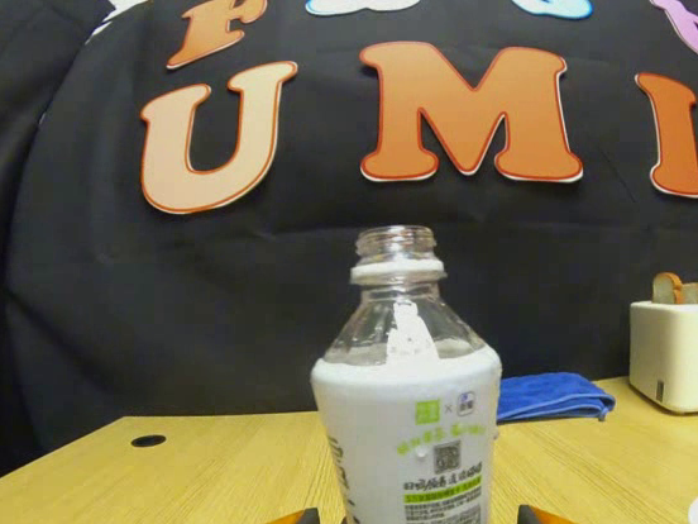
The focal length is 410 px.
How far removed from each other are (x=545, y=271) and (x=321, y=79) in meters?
0.584

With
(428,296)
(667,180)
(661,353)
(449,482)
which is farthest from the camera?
(667,180)

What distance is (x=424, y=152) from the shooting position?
0.677m

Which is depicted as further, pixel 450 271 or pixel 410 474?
pixel 450 271

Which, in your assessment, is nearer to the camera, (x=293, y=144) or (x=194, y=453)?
(x=194, y=453)

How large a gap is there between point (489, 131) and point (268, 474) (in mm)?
688

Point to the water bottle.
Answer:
[414,474]

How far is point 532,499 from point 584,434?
183 millimetres

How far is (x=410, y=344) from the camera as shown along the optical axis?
0.349 feet

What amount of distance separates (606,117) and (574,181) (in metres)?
0.184

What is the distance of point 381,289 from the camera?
0.125 metres

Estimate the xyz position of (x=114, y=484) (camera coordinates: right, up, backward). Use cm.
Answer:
(-29.3, -26.6, -34.9)

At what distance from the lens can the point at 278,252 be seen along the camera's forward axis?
27.09 inches

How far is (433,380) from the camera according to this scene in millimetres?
97

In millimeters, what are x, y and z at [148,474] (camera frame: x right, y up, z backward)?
(-259, -269, -386)

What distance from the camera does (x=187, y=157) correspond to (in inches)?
28.08

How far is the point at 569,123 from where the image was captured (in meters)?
0.631

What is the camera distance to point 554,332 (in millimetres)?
615
